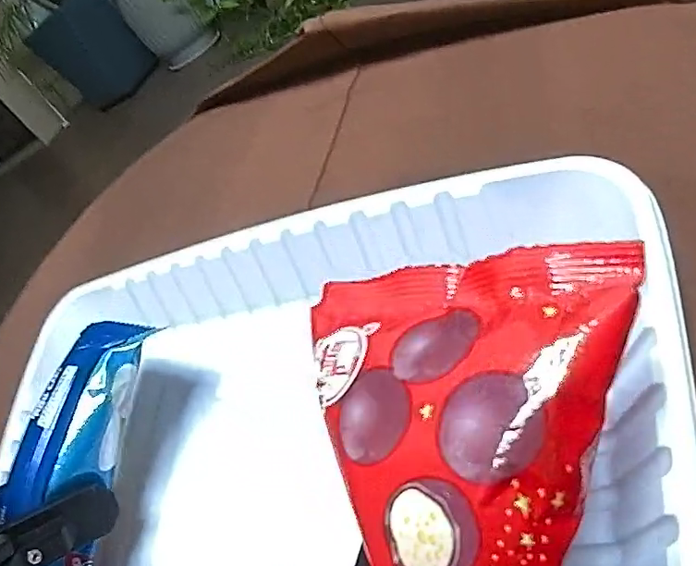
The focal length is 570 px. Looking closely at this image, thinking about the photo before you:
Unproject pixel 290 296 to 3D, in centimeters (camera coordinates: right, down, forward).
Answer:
(-2.2, 0.5, 21.6)

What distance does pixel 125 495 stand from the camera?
20.2 cm

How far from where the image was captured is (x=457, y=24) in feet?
0.933

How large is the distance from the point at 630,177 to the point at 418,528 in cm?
11.3

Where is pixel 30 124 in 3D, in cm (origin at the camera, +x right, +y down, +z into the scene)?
(-159.0, -84.5, 243.2)

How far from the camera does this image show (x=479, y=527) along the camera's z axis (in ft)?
0.241

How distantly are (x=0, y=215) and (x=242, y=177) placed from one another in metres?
2.599

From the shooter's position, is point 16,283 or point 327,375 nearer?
point 327,375

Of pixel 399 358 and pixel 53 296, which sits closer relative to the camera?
pixel 399 358

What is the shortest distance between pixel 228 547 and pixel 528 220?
14.0 centimetres

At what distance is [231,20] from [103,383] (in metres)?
2.014

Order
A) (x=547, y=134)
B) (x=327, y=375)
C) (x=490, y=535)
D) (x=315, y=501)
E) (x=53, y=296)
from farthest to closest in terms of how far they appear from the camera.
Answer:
(x=53, y=296) > (x=547, y=134) > (x=315, y=501) > (x=327, y=375) > (x=490, y=535)

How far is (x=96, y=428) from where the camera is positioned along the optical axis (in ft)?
0.596

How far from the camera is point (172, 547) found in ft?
0.583

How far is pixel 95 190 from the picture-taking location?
1.751 m

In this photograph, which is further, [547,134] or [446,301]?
[547,134]

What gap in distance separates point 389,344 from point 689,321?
10.3 centimetres

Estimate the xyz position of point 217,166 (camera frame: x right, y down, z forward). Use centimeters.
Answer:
(-7.9, -7.1, 32.8)

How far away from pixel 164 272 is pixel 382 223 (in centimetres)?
9.9

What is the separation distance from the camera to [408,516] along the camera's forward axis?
0.258 feet

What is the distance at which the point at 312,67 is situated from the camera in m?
0.331

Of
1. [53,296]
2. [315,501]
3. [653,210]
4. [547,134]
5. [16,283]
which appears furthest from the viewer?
[16,283]

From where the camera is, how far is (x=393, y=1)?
4.909 feet
